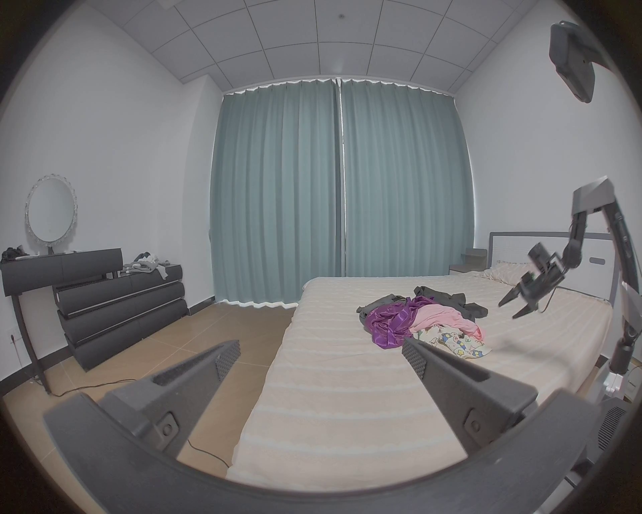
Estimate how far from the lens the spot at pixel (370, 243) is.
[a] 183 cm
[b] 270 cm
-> a
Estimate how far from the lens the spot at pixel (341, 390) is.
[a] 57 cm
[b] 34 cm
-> b
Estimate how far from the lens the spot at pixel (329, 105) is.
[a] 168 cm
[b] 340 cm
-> a
